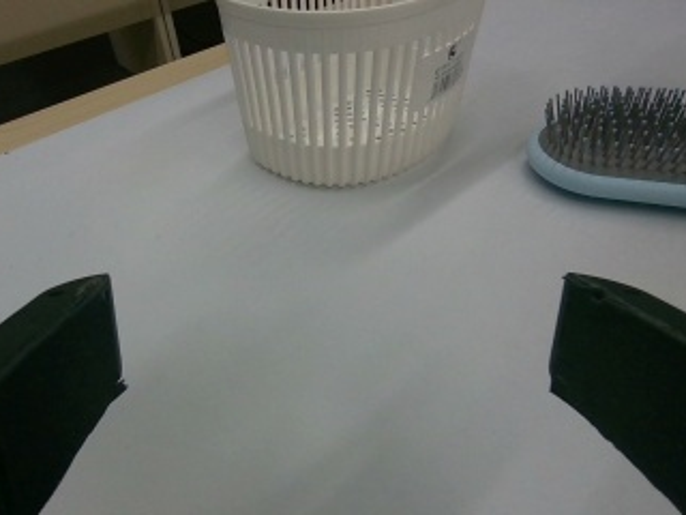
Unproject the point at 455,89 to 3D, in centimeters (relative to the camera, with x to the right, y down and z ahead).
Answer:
(6.6, -10.0, 28.2)

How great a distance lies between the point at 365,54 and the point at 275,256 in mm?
111

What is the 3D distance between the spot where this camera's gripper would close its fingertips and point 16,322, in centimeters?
6.8

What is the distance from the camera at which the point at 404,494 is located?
0.162m

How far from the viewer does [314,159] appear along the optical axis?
0.889 ft

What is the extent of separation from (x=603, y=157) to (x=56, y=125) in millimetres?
377

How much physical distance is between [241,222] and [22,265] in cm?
12.1

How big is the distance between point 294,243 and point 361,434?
0.362 feet

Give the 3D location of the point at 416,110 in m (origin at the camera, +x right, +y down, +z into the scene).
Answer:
(0.041, -0.082, 0.265)

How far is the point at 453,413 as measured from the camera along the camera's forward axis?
185 mm

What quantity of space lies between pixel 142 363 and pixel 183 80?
296mm

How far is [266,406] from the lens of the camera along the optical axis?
0.184 meters

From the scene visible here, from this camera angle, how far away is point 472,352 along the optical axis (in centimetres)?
20.6

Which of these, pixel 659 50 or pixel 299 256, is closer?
pixel 299 256

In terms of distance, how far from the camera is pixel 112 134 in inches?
13.09

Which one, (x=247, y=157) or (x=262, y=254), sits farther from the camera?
(x=247, y=157)

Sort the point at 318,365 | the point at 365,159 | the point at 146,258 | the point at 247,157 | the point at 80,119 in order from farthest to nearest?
1. the point at 80,119
2. the point at 247,157
3. the point at 365,159
4. the point at 146,258
5. the point at 318,365

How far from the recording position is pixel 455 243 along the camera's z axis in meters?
0.255

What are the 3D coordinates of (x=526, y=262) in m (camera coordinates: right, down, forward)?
(0.093, 0.003, 0.246)

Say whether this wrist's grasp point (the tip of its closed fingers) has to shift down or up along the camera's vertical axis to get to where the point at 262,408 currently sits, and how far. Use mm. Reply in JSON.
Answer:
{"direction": "down", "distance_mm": 54}

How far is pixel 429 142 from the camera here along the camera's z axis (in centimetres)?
29.1

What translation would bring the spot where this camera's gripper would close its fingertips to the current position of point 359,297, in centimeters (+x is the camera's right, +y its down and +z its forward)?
(0.8, 1.3, 11.3)

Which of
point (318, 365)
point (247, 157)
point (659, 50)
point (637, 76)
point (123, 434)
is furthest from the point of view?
point (659, 50)

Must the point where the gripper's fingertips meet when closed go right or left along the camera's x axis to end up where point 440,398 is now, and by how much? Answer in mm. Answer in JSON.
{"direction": "right", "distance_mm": 39}

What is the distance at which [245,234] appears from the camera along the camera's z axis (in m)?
0.256

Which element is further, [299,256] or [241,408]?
[299,256]

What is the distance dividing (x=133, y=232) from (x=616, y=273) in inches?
10.04
